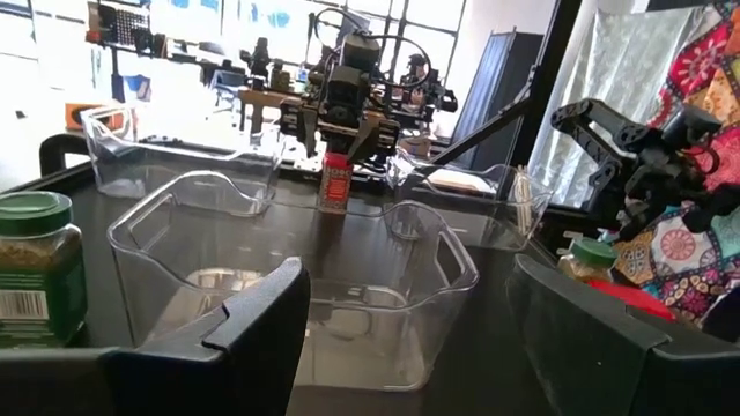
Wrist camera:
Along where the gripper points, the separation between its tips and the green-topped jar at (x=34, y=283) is 11.5 cm.
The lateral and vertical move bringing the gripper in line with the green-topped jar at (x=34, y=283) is 23.4 cm left and 7.3 cm down.
